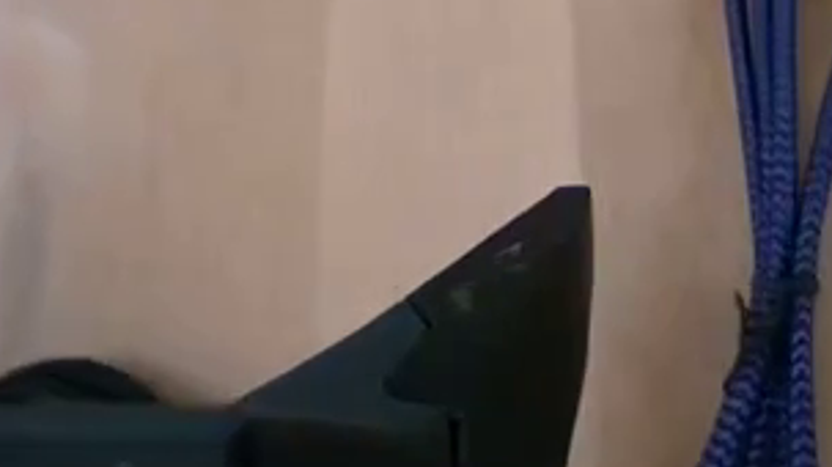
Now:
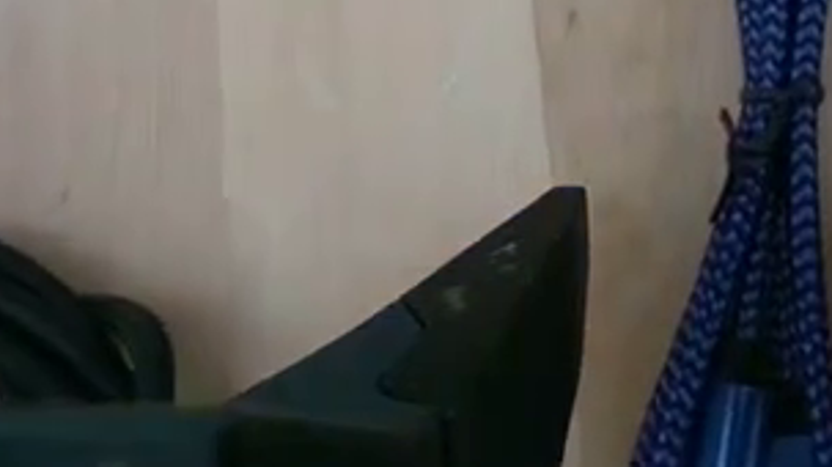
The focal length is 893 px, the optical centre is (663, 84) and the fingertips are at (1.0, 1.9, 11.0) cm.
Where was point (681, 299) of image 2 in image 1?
[695, 453]
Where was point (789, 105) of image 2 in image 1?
[789, 295]
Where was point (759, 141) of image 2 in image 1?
[765, 322]
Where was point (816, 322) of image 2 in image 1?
out of view
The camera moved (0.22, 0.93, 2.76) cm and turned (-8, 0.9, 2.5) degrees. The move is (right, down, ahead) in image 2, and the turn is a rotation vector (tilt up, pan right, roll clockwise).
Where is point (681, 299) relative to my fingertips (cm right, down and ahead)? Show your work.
In image 1: (695, 453)
Lens distortion: small, but there's too little parallax to triangulate reliably
Depth ≈ 11.5 cm
Right of the camera = (x - centre x) · depth / focal length = (681 - 663) · 11.5 / 893 = 0.2 cm
Down from the camera = (y - centre y) · depth / focal length = (299 - 84) · 11.5 / 893 = 2.8 cm
From the fingertips = (right, down, depth) - fingertips = (0.2, 2.8, 11.5) - (1.0, 1.9, 11.0) = (-0.8, 0.9, 0.5) cm
If I closed now, would that point be between the fingertips? yes
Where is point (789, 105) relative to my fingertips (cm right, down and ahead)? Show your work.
In image 1: (789, 295)
Lens distortion: small
With the camera's turn undone = (789, 295) rotated by (8, -0.9, -2.5) degrees = (778, 161)
Parallax in y = 161 - 105 = 56 px
Pixels from centre = 161 - 84 = 77 px
Depth = (focal length · move down - pixels from centre · move ahead) / parallax = (893 · 0.93 - 77 · 2.76) / 56 = (830.49 - 212.52) / 56 = 617.97 / 56 = 11.0 cm
Right of the camera = (x - centre x) · depth / focal length = (789 - 663) · 11.0 / 893 = 1.6 cm
Down from the camera = (y - centre y) · depth / focal length = (105 - 84) · 11.0 / 893 = 0.3 cm
From the fingertips = (right, down, depth) - fingertips = (1.6, 0.3, 11.0) - (1.0, 1.9, 11.0) = (0.6, -1.6, 0.0) cm
If I closed now, would that point be between the fingertips? maybe
